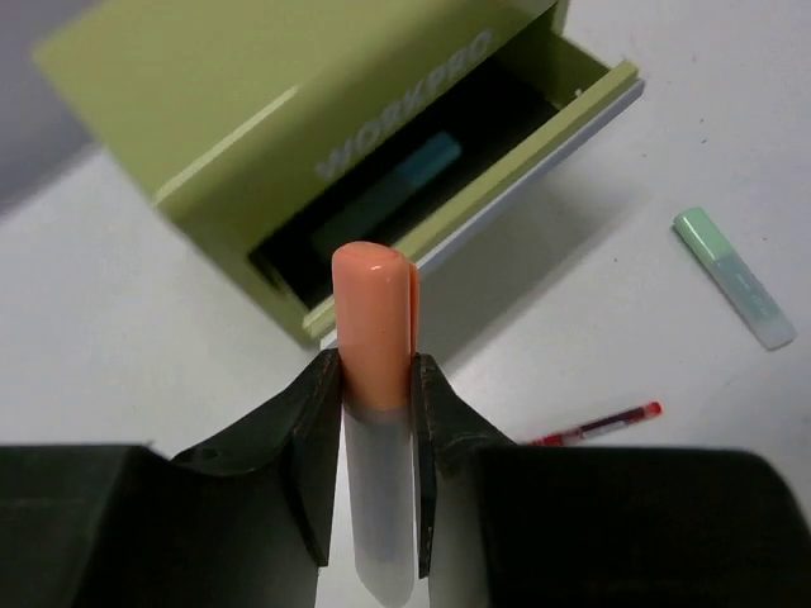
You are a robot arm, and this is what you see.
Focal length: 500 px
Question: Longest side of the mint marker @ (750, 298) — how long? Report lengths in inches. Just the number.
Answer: 4.7

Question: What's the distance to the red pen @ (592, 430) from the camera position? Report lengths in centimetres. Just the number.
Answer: 34.9

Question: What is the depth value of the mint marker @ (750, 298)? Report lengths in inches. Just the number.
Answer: 14.3

